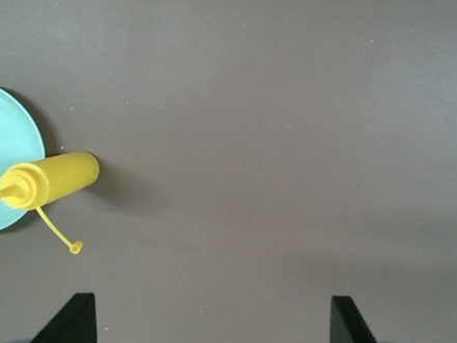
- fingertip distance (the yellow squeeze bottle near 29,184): 277 millimetres.
